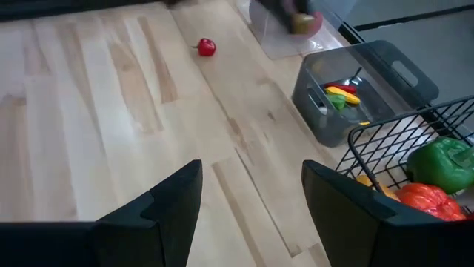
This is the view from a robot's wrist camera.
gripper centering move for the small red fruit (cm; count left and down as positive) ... [+7, -4]
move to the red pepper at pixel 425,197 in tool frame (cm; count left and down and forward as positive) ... [-23, +13, +16]
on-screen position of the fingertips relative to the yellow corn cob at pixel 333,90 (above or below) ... below
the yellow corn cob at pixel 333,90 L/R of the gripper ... right
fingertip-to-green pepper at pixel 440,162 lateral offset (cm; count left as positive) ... -26
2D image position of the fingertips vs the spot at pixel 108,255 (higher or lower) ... higher
